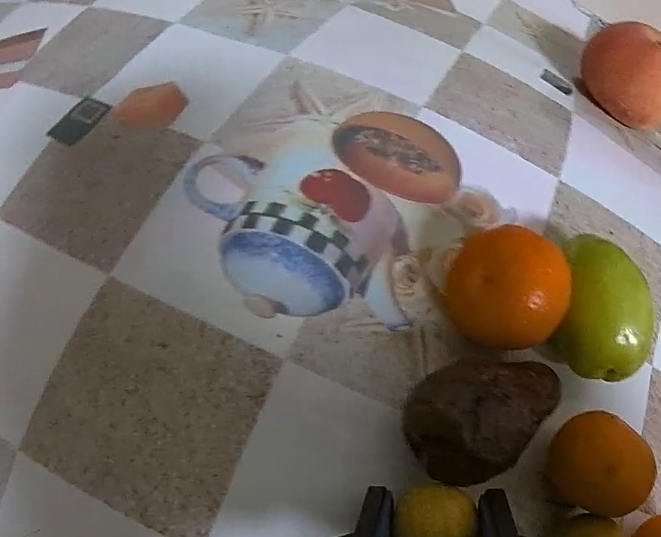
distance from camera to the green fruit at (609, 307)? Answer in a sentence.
The green fruit at (609, 307) appears at a camera distance of 12.4cm.
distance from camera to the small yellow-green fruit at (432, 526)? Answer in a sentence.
The small yellow-green fruit at (432, 526) appears at a camera distance of 9.4cm.
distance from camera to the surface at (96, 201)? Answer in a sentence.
The surface at (96, 201) appears at a camera distance of 15.3cm.
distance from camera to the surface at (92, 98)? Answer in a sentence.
The surface at (92, 98) appears at a camera distance of 17.6cm.
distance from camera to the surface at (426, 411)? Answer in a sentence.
The surface at (426, 411) appears at a camera distance of 10.6cm.
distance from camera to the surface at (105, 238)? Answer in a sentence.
The surface at (105, 238) appears at a camera distance of 14.7cm.
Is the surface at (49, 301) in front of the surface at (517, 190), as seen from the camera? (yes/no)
yes
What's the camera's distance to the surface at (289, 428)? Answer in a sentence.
The depth of the surface at (289, 428) is 12.6cm.
